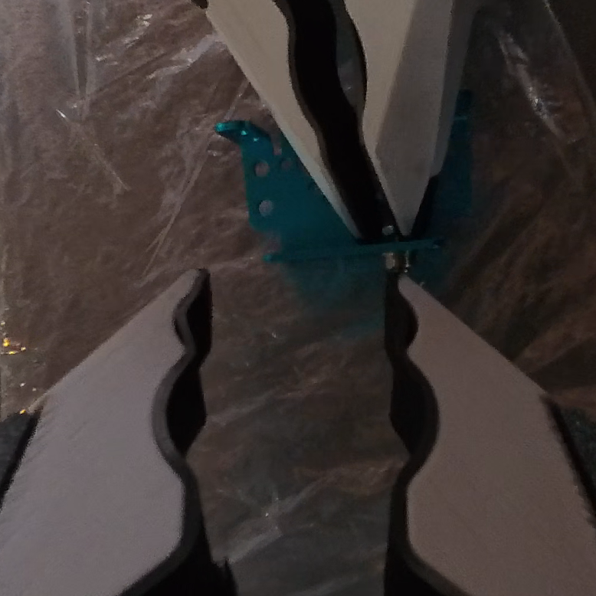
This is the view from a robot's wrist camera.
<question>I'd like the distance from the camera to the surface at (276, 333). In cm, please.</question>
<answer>16.1 centimeters</answer>
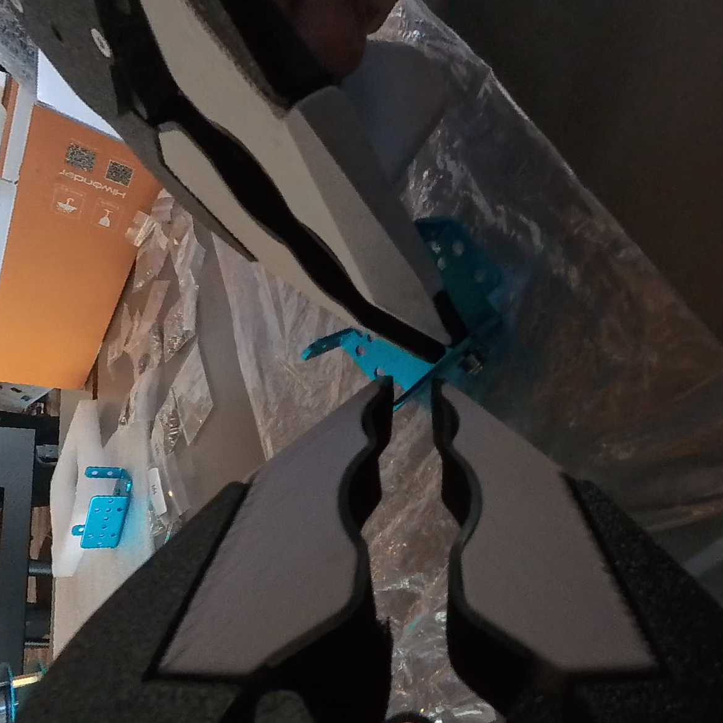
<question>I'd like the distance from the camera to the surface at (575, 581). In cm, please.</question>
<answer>6.8 centimeters</answer>
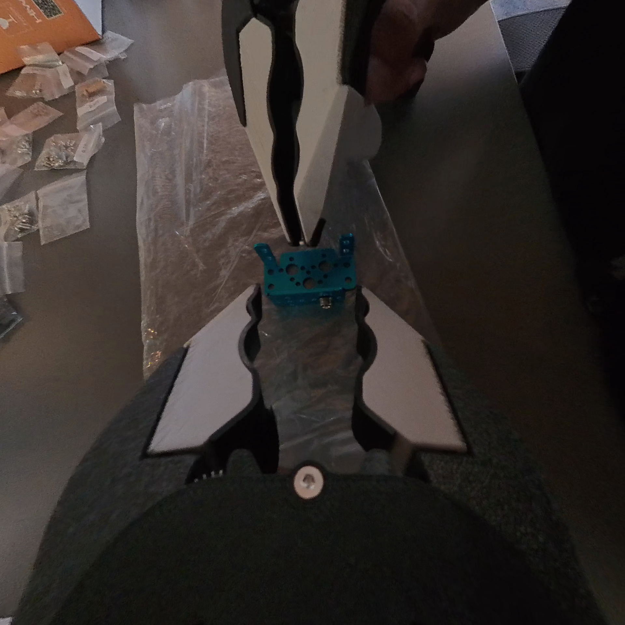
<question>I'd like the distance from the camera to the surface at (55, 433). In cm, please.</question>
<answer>16.0 centimeters</answer>
